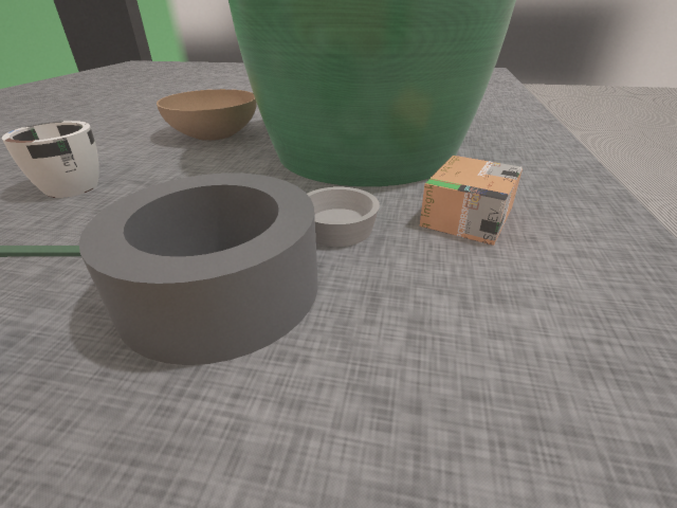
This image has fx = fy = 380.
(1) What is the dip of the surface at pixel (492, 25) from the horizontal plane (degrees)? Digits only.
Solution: 85
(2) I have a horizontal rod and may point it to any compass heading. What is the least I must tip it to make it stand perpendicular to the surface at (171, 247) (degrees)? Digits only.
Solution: 0
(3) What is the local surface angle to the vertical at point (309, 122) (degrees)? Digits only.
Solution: 13
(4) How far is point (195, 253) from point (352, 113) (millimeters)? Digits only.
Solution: 153
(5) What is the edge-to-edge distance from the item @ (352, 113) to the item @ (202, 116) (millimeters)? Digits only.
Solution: 33
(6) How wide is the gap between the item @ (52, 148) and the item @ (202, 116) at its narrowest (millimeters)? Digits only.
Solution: 93
